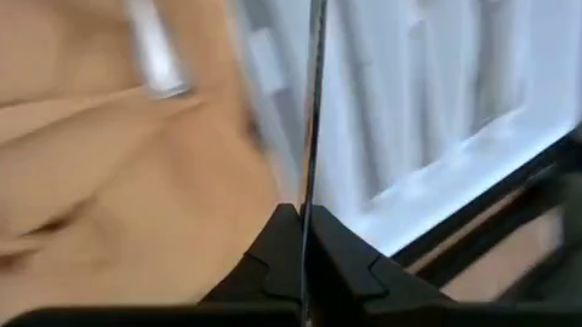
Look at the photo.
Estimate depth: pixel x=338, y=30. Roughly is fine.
Roughly 28 cm
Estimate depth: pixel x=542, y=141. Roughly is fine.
Roughly 38 cm
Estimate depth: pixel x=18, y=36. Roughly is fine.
Roughly 16 cm
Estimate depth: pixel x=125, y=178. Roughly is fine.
Roughly 19 cm
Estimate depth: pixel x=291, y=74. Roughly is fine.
Roughly 27 cm
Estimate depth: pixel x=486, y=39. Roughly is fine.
Roughly 34 cm
